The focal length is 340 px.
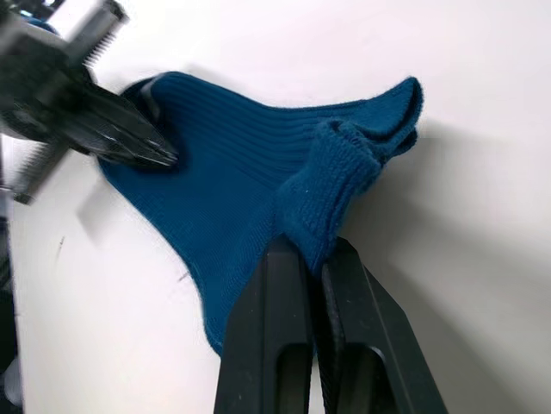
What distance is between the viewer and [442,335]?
3.48 inches

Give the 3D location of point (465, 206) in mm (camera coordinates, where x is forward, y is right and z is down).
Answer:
(99, 56, 0)

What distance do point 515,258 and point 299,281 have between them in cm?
6.3

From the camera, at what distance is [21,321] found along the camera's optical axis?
0.19 metres

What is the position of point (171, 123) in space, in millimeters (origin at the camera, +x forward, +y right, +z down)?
(178, -55, -43)

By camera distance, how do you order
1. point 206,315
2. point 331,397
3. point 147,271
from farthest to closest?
point 147,271, point 206,315, point 331,397

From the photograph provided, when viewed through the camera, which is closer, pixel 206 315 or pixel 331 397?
pixel 331 397

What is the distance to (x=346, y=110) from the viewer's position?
4.83 inches

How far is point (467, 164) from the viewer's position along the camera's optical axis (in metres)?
0.10

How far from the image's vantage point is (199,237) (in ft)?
0.46

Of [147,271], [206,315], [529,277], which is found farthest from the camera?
[147,271]

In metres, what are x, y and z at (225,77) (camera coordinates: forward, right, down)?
(0.198, -0.030, -0.076)

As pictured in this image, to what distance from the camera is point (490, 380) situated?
0.265 ft

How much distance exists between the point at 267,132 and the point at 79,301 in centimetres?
13.1

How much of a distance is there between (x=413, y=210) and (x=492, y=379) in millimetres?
48

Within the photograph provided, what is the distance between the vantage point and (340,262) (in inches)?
2.83

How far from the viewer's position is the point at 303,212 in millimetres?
81

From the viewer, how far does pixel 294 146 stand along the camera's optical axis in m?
0.13

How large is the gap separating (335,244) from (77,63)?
167 mm

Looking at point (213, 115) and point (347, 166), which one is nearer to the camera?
point (347, 166)

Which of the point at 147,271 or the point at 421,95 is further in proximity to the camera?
the point at 147,271

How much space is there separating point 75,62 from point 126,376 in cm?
15.0
